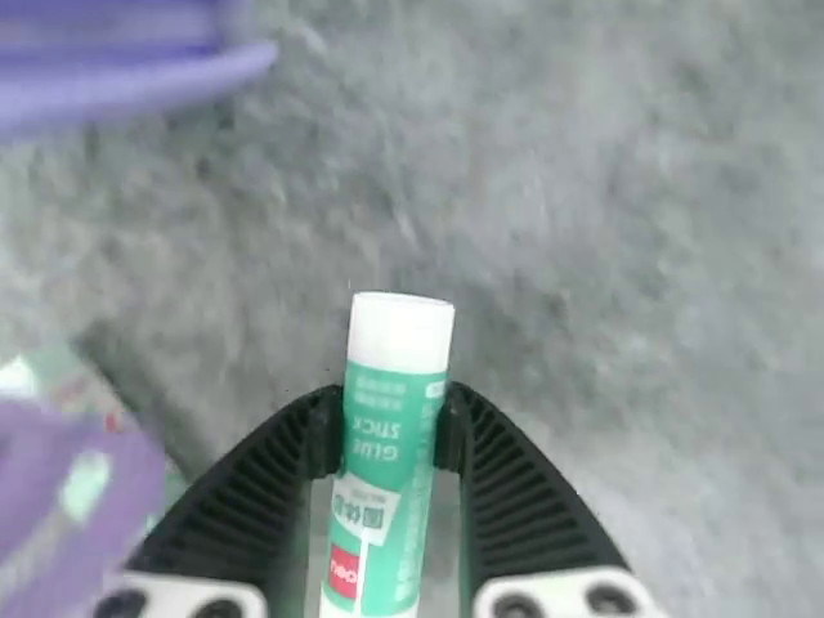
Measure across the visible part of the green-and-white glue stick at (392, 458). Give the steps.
Real size ≈ 1.9 cm
Edges: (342, 453), (434, 463)
Size in the image = sqrt((434 - 342)^2 + (463 - 453)^2) = 93 px
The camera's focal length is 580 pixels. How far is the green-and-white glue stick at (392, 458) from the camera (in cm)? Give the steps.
Depth = focal length * real size / size in the image = 580 * 1.9 / 93 = 11.8 cm
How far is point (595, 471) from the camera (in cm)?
13.9
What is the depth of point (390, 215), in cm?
13.2
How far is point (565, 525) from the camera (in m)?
0.089
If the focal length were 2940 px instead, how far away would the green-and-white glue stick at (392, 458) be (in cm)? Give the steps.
Depth = focal length * real size / size in the image = 2940 * 1.9 / 93 = 60.1 cm
